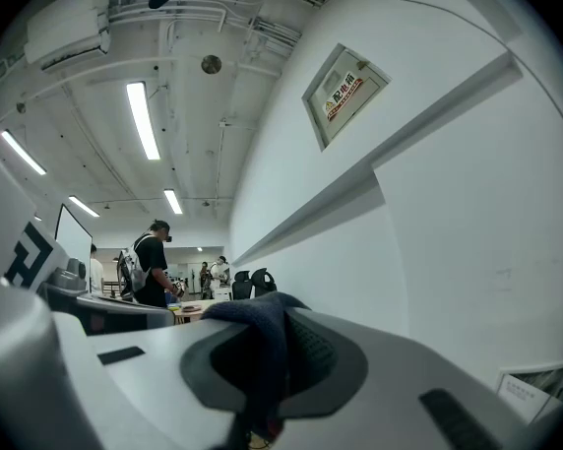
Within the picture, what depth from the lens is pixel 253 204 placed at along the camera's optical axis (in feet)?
6.607

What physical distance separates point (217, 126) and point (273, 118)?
1.211 m

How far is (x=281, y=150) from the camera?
47.71 inches

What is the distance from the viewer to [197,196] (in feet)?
12.084

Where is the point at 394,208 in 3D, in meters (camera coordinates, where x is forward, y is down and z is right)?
(0.459, -0.064, 0.400)

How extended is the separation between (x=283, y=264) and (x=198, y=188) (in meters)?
3.128

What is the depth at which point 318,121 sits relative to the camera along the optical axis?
0.821 metres

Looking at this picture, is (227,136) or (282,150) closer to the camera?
(282,150)

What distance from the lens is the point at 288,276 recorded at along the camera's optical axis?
143.3cm

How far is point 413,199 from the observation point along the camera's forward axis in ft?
1.282

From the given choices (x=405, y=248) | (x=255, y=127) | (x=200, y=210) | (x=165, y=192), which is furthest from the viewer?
(x=200, y=210)

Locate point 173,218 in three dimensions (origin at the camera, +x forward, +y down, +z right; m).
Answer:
(4.239, -0.268, -3.522)

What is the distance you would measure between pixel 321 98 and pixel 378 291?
3.757 feet

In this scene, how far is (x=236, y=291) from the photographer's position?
2.257m

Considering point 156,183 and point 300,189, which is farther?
point 156,183

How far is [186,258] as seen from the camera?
14.067ft

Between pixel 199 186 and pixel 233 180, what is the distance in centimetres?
93.9

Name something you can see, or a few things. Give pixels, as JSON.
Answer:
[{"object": "cloth", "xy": [262, 349]}]
